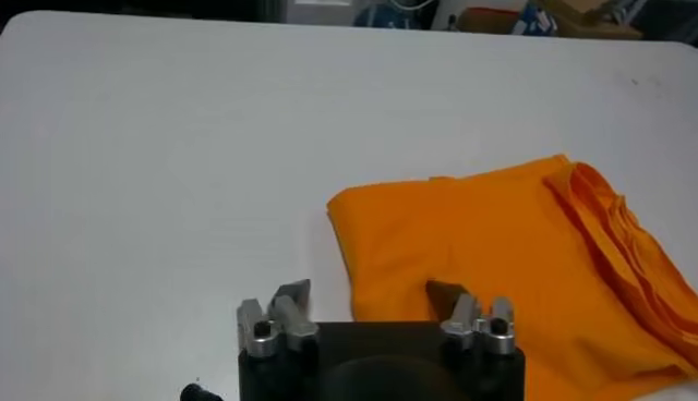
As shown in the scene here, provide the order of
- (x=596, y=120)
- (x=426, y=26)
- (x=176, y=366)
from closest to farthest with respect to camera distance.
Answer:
(x=176, y=366) → (x=596, y=120) → (x=426, y=26)

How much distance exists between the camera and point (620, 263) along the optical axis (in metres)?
0.286

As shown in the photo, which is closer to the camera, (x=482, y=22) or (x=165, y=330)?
(x=165, y=330)

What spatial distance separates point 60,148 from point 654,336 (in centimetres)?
48.3

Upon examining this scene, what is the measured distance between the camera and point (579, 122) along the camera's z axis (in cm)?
46.7

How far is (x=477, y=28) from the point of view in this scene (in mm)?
2096

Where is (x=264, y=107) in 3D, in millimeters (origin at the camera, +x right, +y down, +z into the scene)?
(-91, -99, 369)

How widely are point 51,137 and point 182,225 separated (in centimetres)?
14.6

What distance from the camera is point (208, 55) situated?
41.5 cm

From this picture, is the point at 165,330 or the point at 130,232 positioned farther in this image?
the point at 130,232

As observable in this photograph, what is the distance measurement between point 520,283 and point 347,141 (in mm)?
200

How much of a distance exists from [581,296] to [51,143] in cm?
44.0

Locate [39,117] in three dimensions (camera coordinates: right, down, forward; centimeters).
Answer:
(-26.9, -7.5, 30.5)

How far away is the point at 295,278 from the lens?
24.9cm

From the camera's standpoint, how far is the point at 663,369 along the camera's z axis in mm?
247

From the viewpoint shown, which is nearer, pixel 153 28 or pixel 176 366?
pixel 176 366

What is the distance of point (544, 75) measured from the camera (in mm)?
543

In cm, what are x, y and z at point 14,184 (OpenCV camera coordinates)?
(-24.6, -1.4, 25.8)

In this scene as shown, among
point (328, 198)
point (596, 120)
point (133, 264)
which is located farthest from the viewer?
point (596, 120)

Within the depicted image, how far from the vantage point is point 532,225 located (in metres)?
0.316

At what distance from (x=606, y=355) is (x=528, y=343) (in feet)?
0.164

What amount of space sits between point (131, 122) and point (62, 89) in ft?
0.264

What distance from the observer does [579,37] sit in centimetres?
190.6
